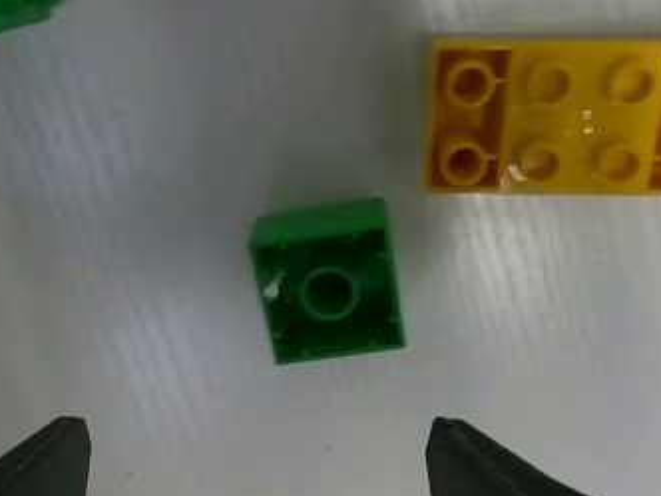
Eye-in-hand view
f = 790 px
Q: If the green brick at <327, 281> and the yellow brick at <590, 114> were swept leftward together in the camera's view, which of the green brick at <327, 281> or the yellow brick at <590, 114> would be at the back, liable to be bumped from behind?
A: The yellow brick.
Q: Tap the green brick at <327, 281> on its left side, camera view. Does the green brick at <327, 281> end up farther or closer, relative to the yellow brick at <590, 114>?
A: Closer.
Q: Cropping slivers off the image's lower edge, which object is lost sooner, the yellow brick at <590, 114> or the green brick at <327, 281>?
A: The green brick.
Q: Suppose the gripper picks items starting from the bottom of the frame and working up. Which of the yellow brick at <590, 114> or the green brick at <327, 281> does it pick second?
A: The yellow brick.
